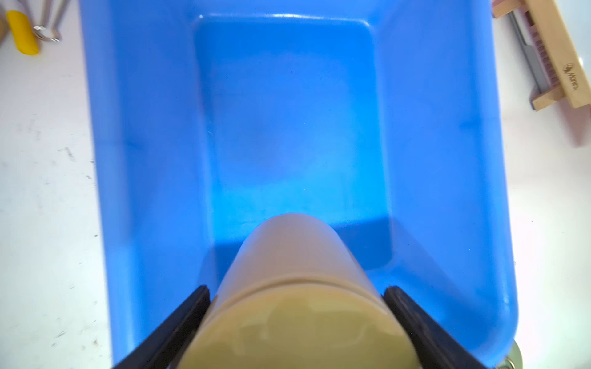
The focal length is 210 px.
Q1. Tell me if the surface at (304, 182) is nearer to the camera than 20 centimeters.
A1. No

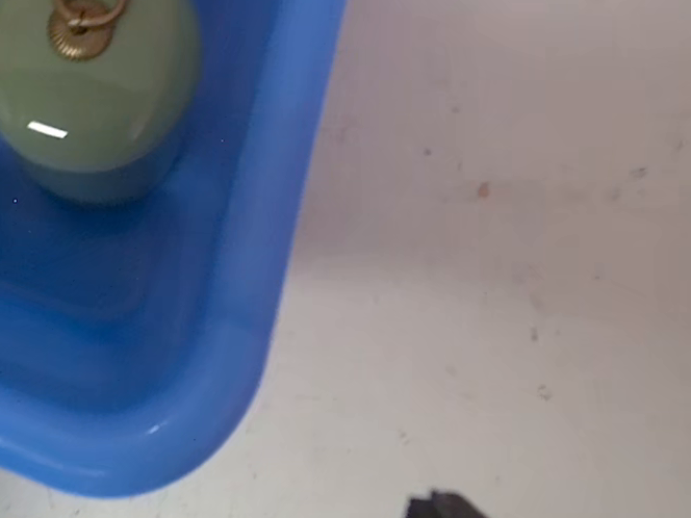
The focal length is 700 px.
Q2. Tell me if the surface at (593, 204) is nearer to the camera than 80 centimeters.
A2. Yes

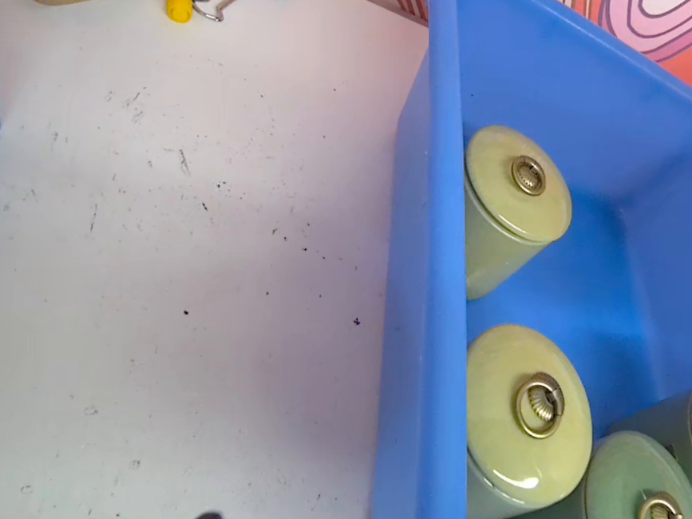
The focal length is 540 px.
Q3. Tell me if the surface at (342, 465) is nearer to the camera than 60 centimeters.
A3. Yes

